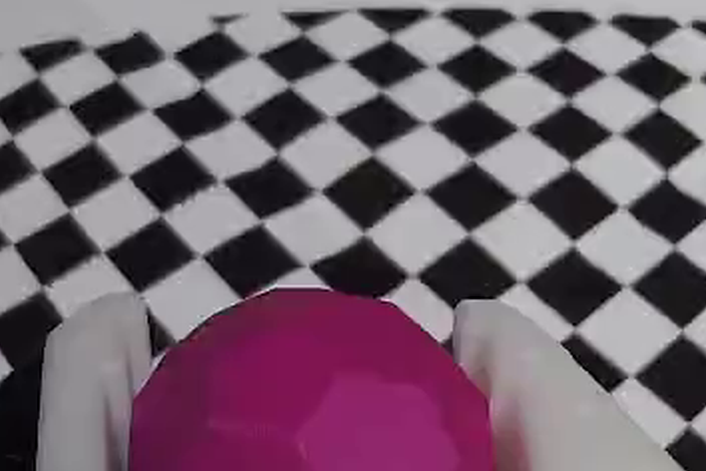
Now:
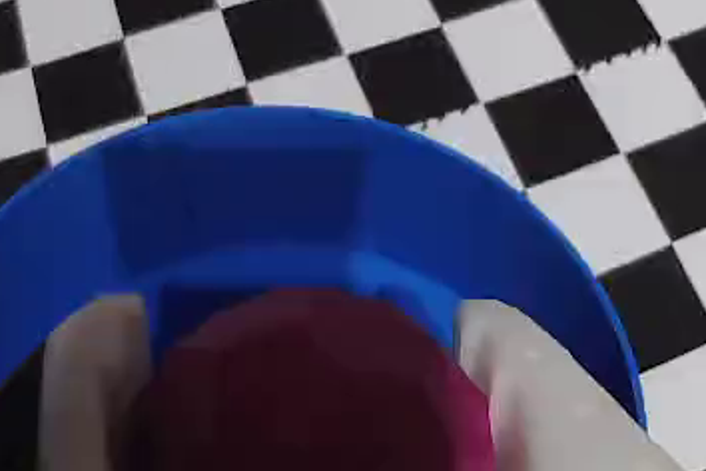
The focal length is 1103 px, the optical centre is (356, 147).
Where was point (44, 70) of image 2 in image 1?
out of view
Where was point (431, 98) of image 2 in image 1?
out of view
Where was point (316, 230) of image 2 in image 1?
out of view
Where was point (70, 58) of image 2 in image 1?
out of view
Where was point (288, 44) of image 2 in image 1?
out of view
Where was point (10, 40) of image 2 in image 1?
out of view
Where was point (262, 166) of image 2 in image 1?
out of view
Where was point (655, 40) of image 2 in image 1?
[94, 252]
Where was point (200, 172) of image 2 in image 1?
out of view
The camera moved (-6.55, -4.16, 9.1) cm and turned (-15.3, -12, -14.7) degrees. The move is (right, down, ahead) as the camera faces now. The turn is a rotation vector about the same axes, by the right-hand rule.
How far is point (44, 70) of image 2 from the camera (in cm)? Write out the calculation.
Same point in image 1: out of view, so can't triangulate
Estimated depth ≈ 21.8 cm
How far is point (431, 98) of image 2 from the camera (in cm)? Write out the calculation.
Same point in image 1: out of view, so can't triangulate
Estimated depth ≈ 21.0 cm
